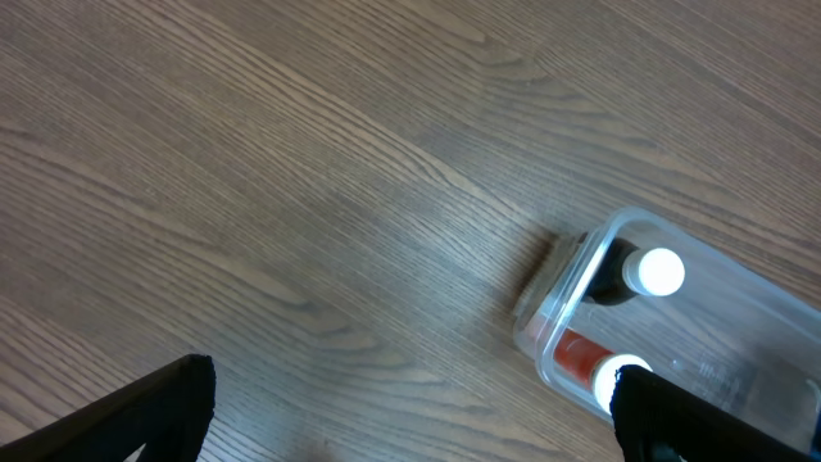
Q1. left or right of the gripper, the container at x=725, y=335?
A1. right

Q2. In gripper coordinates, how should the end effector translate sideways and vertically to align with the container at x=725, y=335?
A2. right: 286mm, down: 178mm

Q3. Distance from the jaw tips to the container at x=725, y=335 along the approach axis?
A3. 226mm

